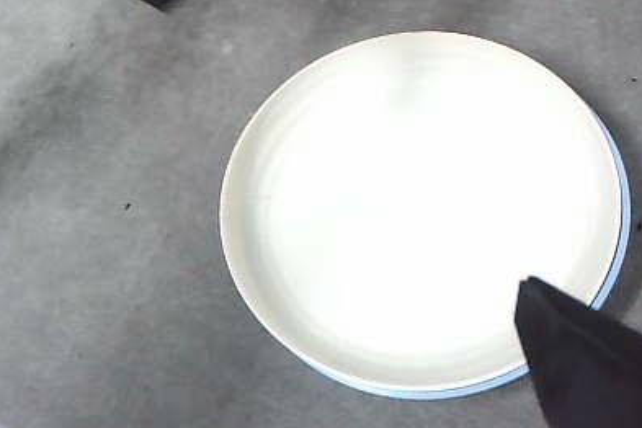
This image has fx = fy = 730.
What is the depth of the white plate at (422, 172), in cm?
37.8
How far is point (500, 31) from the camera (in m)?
0.45
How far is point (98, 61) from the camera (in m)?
0.58
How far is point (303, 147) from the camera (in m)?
0.45
